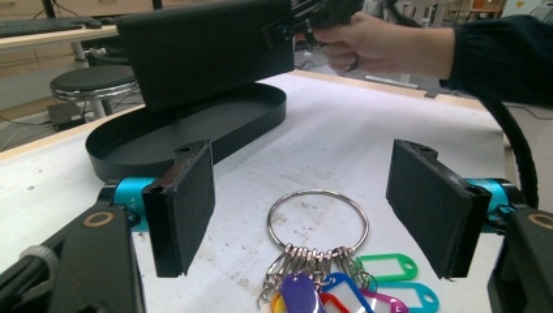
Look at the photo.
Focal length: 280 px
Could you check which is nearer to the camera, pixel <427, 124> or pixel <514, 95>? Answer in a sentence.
Comparing pixel <427, 124> and pixel <514, 95>, the smaller distance from the camera belongs to pixel <514, 95>.

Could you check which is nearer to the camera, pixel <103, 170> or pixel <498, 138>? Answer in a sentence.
Comparing pixel <103, 170> and pixel <498, 138>, the smaller distance from the camera belongs to pixel <103, 170>.

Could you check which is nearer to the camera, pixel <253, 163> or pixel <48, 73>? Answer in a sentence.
Comparing pixel <253, 163> and pixel <48, 73>, the smaller distance from the camera belongs to pixel <253, 163>.

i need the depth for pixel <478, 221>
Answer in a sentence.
The distance between the camera and pixel <478, 221> comes out to 71 mm.

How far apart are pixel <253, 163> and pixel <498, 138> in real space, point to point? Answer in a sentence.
Measured in 3D, the distance from pixel <253, 163> to pixel <498, 138> is 342 mm.

